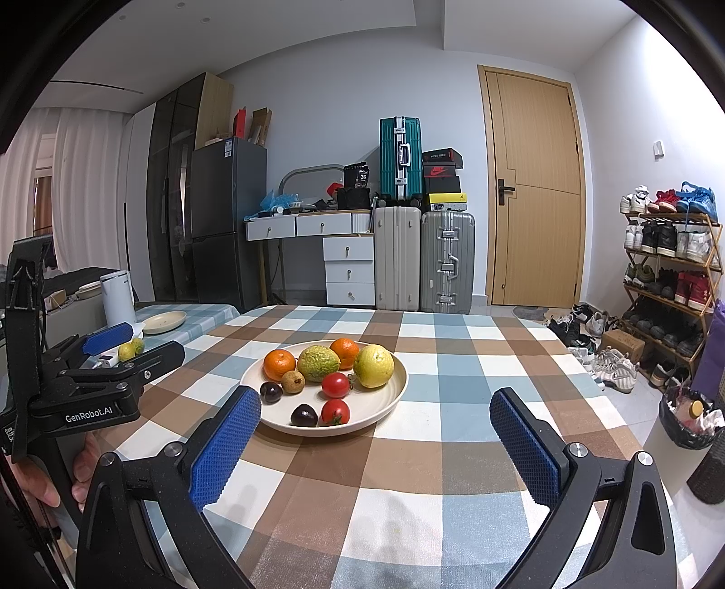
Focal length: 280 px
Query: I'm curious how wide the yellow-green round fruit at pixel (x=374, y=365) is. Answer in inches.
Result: about 1.9 inches
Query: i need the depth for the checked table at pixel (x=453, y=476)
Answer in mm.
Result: about 197 millimetres
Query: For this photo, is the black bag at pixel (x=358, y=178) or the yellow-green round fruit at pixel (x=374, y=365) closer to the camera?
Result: the yellow-green round fruit
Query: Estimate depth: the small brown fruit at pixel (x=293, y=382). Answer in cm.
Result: about 30.4 centimetres
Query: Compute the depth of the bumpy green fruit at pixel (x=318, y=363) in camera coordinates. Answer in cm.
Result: about 32.0 centimetres
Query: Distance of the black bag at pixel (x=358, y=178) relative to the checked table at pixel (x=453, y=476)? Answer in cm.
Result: about 184.4 centimetres
